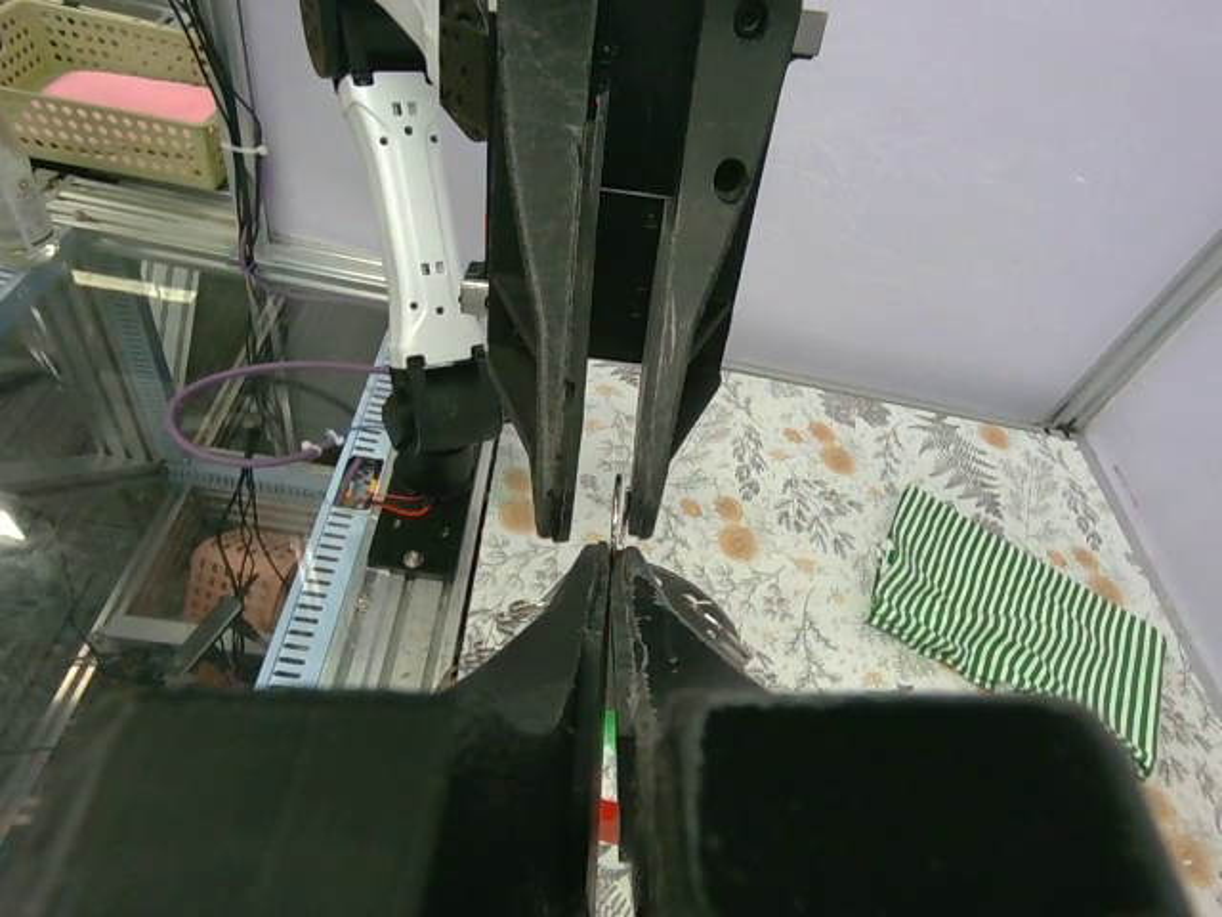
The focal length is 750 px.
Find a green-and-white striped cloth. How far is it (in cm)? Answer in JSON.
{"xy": [965, 597], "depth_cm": 70.0}
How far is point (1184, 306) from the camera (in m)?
0.826
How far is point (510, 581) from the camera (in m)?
0.613
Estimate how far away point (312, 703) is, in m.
0.034
